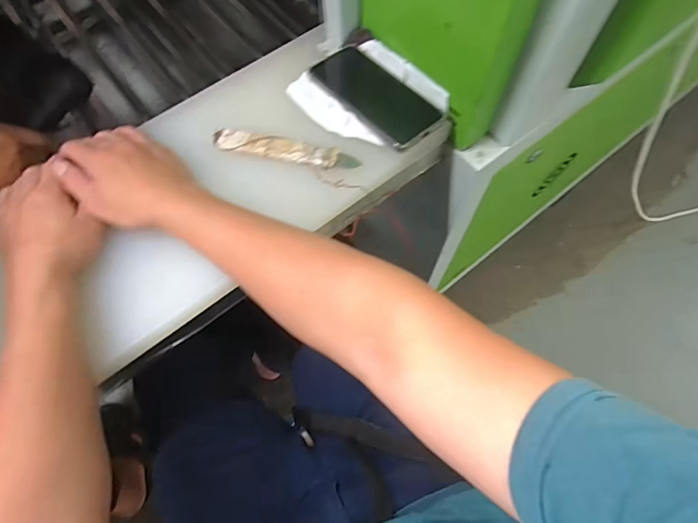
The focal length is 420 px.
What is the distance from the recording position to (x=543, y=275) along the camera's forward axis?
1.298m

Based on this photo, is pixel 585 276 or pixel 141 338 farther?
pixel 585 276

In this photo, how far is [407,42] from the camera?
0.478 metres

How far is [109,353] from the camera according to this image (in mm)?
376

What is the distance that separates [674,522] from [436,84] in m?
0.433

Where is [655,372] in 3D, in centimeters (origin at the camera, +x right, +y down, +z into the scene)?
(90.6, 32.8, 123.4)

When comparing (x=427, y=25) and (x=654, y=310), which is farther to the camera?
(x=654, y=310)

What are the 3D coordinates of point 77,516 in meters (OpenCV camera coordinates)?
(-0.180, 0.169, 0.275)

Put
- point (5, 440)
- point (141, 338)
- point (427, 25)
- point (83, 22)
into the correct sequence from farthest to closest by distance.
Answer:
point (83, 22)
point (427, 25)
point (141, 338)
point (5, 440)

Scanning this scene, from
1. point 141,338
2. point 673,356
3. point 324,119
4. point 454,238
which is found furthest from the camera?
point 673,356

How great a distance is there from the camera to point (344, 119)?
0.479 m

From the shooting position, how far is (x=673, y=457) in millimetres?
178

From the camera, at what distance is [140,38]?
39.80 inches

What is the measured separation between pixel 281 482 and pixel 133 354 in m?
0.208

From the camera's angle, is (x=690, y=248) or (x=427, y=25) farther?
(x=690, y=248)

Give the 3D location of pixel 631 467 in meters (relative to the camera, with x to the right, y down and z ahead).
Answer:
(0.121, 0.088, 0.178)

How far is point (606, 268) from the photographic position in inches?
51.67

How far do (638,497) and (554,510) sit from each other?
1.44 inches

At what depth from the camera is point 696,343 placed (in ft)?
3.980

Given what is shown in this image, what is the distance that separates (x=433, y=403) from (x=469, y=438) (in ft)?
0.091

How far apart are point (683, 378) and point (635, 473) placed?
1.349m

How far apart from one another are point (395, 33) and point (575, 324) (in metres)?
1.119

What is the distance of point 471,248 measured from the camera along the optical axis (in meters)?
1.051
